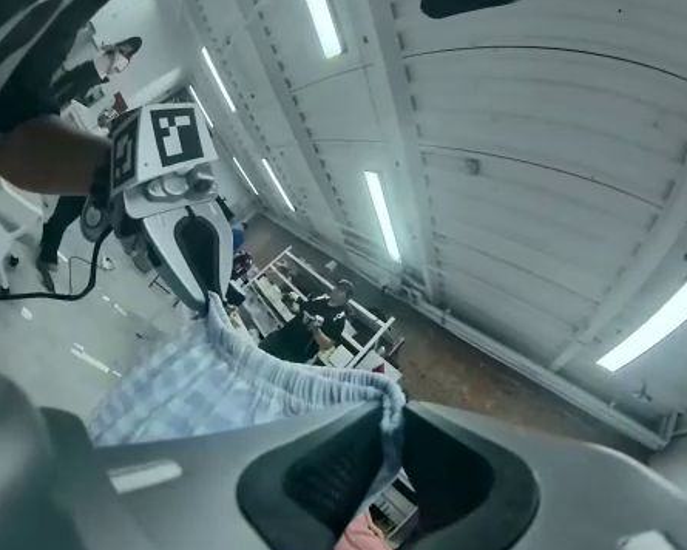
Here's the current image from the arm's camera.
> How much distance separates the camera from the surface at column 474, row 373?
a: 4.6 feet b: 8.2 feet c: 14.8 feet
b
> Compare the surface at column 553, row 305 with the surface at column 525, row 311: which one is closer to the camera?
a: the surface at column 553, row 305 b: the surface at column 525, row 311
a
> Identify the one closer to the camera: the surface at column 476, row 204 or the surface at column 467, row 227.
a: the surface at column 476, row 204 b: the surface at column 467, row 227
a
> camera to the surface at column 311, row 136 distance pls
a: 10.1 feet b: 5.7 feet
a
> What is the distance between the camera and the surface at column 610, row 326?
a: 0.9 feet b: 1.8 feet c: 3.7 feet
c
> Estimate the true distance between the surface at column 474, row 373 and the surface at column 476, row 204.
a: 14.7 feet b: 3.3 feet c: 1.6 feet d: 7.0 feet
d
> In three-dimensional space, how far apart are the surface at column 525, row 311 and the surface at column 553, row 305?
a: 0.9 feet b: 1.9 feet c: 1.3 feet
c
